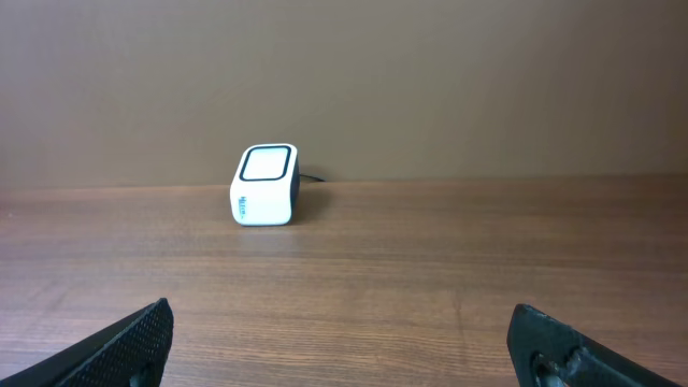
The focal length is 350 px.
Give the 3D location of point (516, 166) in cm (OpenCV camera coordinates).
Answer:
(30.2, -4.5, 59.7)

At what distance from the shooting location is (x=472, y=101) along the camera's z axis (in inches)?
21.98

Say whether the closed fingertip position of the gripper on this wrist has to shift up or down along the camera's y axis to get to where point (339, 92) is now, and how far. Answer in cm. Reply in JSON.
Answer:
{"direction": "up", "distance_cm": 19.8}

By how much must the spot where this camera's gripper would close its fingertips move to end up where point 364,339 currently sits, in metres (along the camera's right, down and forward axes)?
(0.022, 0.098, 0.219)

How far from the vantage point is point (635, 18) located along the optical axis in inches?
19.06

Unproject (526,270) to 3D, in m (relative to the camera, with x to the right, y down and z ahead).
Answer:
(0.204, 0.086, 0.381)

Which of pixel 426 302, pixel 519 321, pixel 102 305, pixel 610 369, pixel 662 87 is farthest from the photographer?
pixel 662 87

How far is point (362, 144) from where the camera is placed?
2.001ft

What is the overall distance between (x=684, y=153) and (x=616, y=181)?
11.6 cm

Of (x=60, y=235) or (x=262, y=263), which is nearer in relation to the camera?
(x=262, y=263)

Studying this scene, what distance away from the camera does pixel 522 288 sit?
35.7 cm

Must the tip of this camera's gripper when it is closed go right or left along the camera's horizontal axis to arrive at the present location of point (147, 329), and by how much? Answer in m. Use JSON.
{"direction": "left", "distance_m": 0.046}

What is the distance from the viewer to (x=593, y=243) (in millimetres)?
417

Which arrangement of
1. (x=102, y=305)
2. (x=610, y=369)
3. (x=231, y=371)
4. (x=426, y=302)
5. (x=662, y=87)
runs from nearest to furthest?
(x=610, y=369), (x=231, y=371), (x=426, y=302), (x=102, y=305), (x=662, y=87)

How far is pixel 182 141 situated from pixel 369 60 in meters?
0.37

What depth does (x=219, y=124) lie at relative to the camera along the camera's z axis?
623mm

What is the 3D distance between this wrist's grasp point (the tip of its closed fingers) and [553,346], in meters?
0.05

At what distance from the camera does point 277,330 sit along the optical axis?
0.33 meters

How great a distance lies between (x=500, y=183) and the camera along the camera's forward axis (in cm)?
58.4

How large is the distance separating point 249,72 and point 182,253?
30.7 centimetres

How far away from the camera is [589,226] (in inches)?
17.72

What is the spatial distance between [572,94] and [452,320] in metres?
0.43

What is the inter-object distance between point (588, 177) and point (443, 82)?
294mm

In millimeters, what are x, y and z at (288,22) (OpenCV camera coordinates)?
(-80, -263, 536)

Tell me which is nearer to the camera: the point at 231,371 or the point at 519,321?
the point at 519,321

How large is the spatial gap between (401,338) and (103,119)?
0.65 metres

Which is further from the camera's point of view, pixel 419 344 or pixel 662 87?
pixel 662 87
